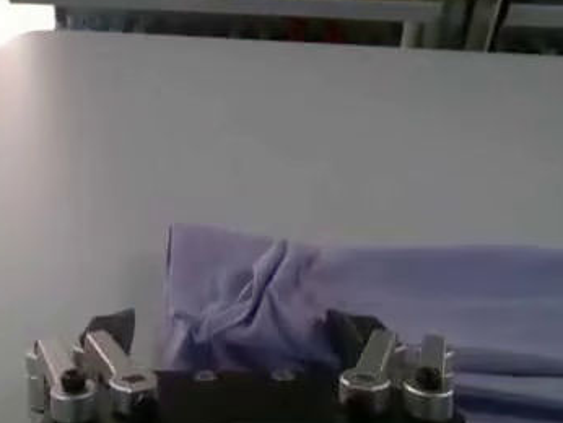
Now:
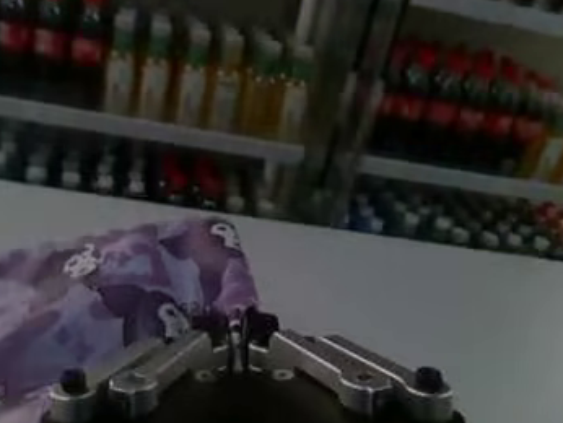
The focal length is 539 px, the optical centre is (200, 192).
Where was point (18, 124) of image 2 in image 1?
[150, 16]
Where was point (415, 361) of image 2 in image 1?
[551, 148]
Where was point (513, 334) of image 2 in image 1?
out of view
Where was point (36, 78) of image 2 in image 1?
out of view
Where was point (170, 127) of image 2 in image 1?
out of view
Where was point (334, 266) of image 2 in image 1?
[463, 79]
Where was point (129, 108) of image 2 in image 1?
out of view
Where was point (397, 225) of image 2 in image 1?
hidden
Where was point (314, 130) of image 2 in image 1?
out of view
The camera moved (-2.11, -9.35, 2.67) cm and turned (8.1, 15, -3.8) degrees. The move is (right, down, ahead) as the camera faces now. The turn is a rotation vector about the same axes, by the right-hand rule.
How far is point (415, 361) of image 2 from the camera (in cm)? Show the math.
In image 1: (551, 148)
Lens distortion: small
With the camera's turn undone = (551, 148) rotated by (-8.1, -15, 3.8) degrees = (376, 242)
Parallax in y = 242 − 361 = -119 px
Pixels from centre = 242 − 192 = 50 px
Depth = (focal length × move down − pixels from centre × move ahead) / parallax = (539 × (-9.35) − 50 × 2.67) / (-119) = (-5039.65 − 133.5) / (-119) = -5173.15 / (-119) = 43.5 cm
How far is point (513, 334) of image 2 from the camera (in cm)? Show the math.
In image 1: out of view, so can't triangulate
Estimated depth ≈ 49.4 cm
